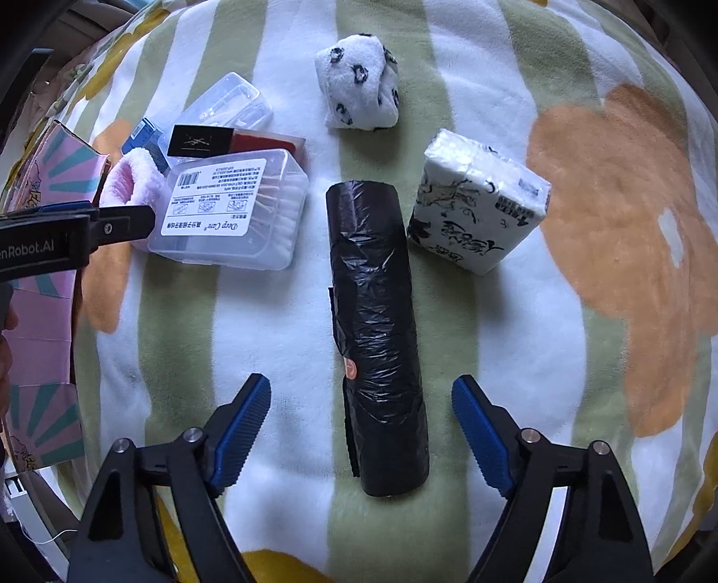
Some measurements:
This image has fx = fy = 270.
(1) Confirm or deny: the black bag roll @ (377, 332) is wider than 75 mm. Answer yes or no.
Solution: no
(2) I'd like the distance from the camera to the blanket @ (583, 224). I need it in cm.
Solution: 12.0 cm
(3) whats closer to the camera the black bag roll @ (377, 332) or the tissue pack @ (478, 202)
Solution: the tissue pack
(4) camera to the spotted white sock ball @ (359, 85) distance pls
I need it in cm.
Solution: 10.7 cm
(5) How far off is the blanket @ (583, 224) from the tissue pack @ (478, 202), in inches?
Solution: 4.0 in
